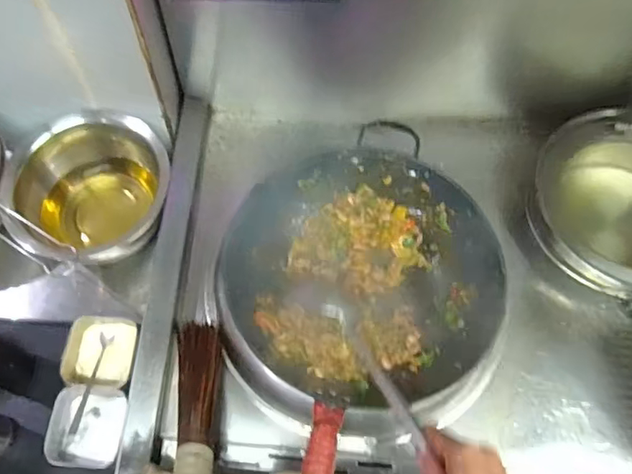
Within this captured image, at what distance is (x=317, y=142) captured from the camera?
3.380 ft

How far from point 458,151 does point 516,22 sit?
0.25 m

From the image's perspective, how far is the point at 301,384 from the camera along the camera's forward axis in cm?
73.2

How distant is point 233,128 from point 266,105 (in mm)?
83

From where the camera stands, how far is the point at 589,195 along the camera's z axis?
38.34 inches

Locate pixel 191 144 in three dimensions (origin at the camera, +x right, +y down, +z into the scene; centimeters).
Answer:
(-22.2, -16.4, 94.5)

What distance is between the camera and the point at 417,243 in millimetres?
856

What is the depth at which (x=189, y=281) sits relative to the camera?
0.86m

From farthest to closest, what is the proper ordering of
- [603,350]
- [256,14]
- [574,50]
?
[256,14]
[574,50]
[603,350]

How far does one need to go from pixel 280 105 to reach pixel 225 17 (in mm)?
266

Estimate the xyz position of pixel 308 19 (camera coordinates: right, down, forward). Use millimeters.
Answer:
(-18, -462, 1155)

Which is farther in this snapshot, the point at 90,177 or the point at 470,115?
the point at 470,115

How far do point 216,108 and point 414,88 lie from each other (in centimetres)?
39.9

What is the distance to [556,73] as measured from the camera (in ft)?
3.17

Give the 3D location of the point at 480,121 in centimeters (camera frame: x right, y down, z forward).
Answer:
(28.8, -20.4, 99.5)

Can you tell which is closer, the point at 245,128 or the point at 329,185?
the point at 329,185

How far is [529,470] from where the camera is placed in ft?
2.55

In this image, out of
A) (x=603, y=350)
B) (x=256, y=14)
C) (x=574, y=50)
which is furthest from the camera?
(x=256, y=14)

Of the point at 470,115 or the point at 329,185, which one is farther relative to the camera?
the point at 470,115

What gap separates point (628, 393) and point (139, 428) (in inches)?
27.57

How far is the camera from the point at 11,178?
2.672 ft

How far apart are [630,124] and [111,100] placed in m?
0.82

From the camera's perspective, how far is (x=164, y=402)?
772mm
